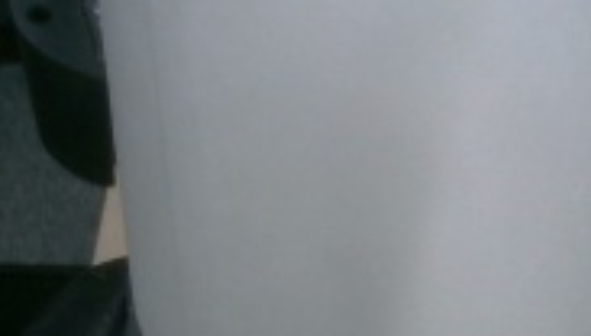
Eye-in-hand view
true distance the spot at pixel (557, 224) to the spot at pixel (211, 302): 35mm
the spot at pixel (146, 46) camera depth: 72mm
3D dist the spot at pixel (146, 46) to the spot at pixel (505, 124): 36mm
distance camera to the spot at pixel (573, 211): 70mm
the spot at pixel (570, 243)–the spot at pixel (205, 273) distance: 37mm
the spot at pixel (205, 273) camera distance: 71mm
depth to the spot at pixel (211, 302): 71mm
